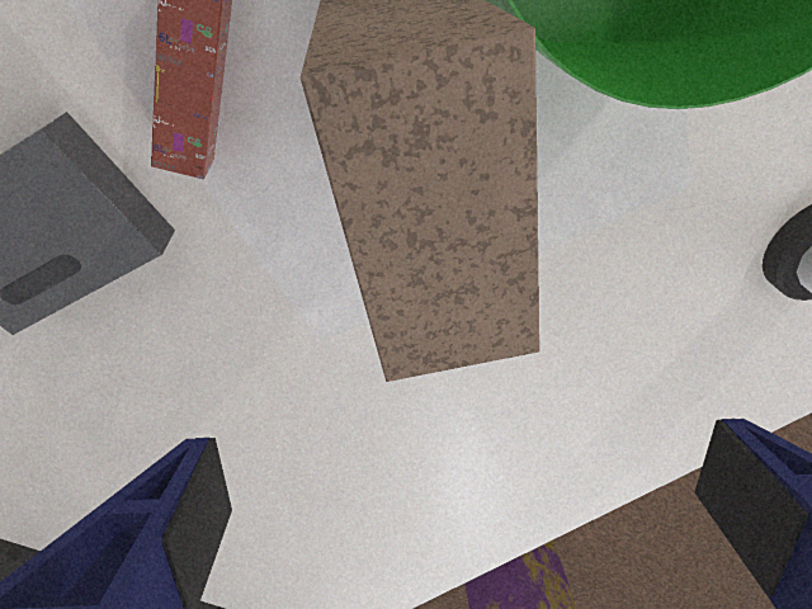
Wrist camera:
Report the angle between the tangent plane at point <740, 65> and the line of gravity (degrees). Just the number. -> 1
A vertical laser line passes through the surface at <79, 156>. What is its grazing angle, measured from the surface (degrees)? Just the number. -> 0
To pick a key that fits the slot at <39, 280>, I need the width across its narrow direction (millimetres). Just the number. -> 15
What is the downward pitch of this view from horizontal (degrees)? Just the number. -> 53
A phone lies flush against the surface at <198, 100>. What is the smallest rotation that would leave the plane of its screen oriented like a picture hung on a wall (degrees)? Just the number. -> 90
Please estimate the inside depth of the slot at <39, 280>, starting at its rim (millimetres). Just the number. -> 8
